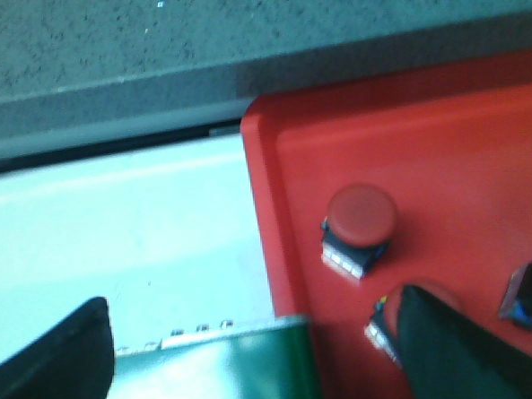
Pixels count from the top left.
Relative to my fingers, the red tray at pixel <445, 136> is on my right.
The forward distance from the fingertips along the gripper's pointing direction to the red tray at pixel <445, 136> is 9 inches.
